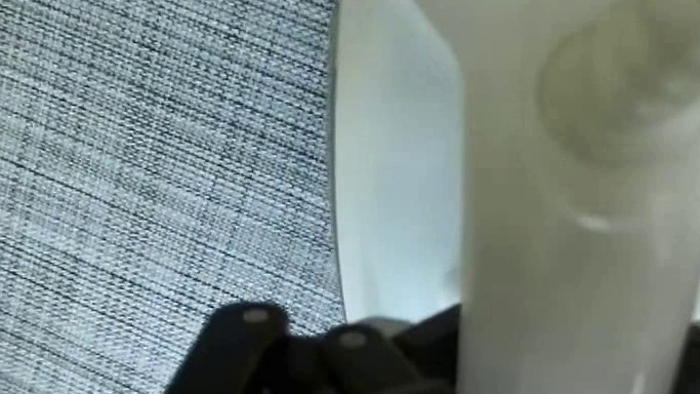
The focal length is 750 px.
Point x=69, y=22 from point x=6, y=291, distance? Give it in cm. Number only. 11.8
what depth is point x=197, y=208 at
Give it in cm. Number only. 28.9
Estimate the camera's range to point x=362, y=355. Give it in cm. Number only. 11.8
